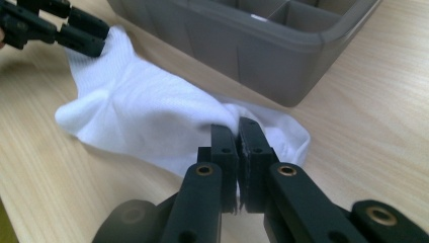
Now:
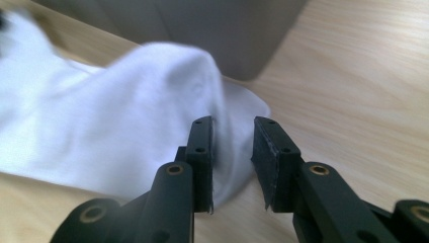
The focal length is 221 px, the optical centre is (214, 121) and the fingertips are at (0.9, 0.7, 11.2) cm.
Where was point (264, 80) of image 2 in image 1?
[302, 109]
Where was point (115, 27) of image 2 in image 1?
[191, 50]
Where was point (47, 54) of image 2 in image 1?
[130, 56]
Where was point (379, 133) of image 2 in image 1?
[382, 159]
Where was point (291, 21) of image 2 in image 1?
[327, 68]
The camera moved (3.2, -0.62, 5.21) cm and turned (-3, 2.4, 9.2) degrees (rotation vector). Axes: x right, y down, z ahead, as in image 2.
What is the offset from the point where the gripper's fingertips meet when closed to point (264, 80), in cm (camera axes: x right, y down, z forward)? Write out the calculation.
Same point in image 1: (302, 109)
Lens distortion: small
With the camera's turn undone = (302, 109) rotated by (3, -2.4, -9.2) degrees = (288, 85)
Shift in x = 288 - 264 = 24 px
Pixels from centre = 288 - 214 = 74 px
Depth = (focal length * move right - pixels from centre * move ahead) / shift = (221 * 3.2 - 74 * 5.21) / 24 = (707.2 - 385.54) / 24 = 321.66 / 24 = 13.4 cm
Right of the camera = (x - centre x) * depth / focal length = (264 - 214) * 13.4 / 221 = 3.0 cm
Down from the camera = (y - centre y) * depth / focal length = (80 - 121) * 13.4 / 221 = -2.5 cm
From the fingertips = (right, down, depth) - fingertips = (3.0, -2.5, 13.4) - (0.9, 0.7, 11.2) = (2.1, -3.2, 2.2) cm
Between the fingers? no
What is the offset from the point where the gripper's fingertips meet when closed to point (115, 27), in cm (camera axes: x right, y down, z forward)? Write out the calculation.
Same point in image 1: (191, 50)
Lens distortion: small
With the camera's turn undone = (191, 50) rotated by (3, -2.4, -9.2) degrees = (169, 42)
Shift in x = 169 - 115 = 54 px
Pixels from centre = 169 - 214 = -45 px
Depth = (focal length * move right - pixels from centre * move ahead) / shift = (221 * 3.2 - (-45) * 5.21) / 54 = (707.2 - (-234.45)) / 54 = 941.65 / 54 = 17.4 cm
Right of the camera = (x - centre x) * depth / focal length = (115 - 214) * 17.4 / 221 = -7.8 cm
Down from the camera = (y - centre y) * depth / focal length = (27 - 121) * 17.4 / 221 = -7.4 cm
From the fingertips = (right, down, depth) - fingertips = (-7.8, -7.4, 17.4) - (0.9, 0.7, 11.2) = (-8.7, -8.1, 6.2) cm
Between the fingers? no
